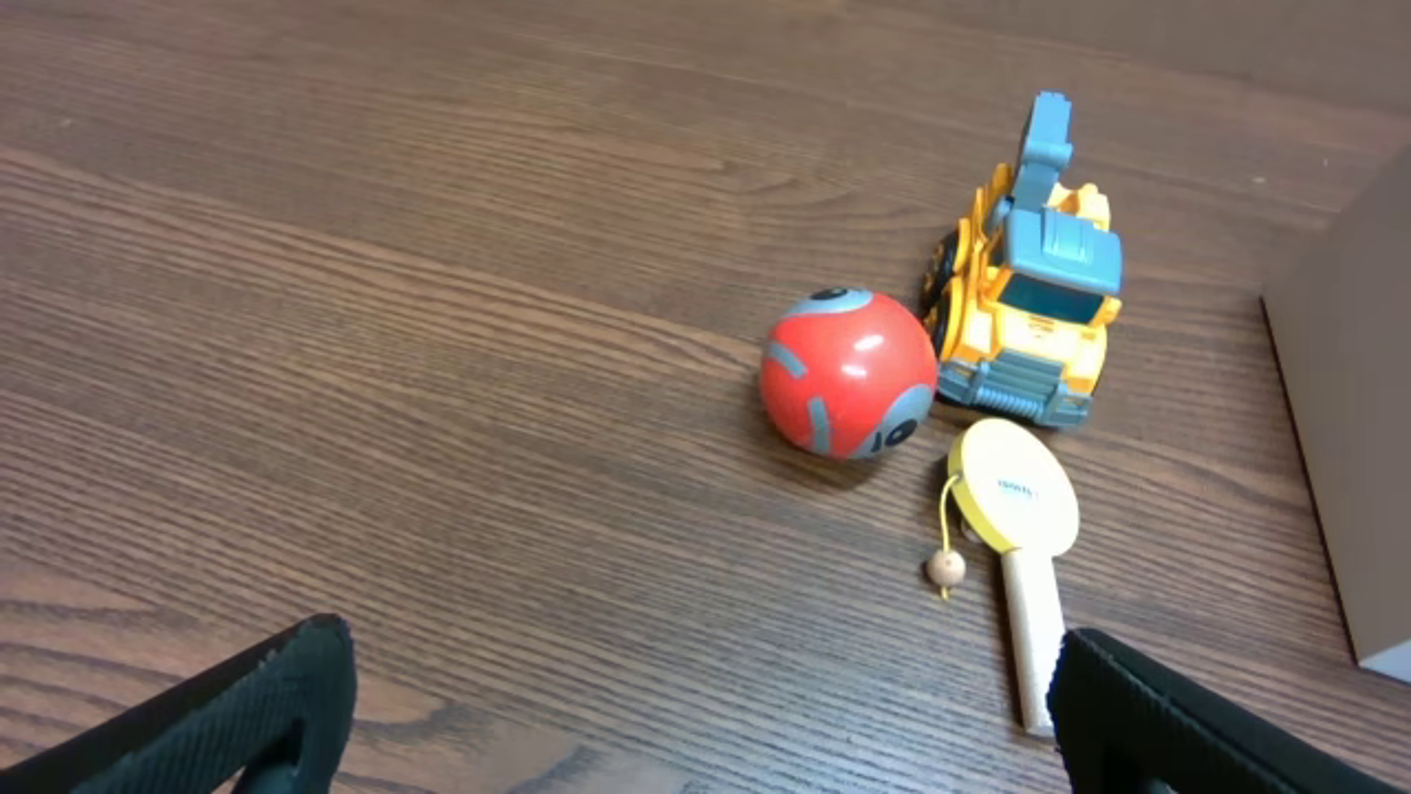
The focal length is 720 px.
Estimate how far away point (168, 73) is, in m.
0.372
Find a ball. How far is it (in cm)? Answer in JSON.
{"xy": [849, 369], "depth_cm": 21.8}
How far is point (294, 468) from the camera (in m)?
0.234
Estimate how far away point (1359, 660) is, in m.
0.225
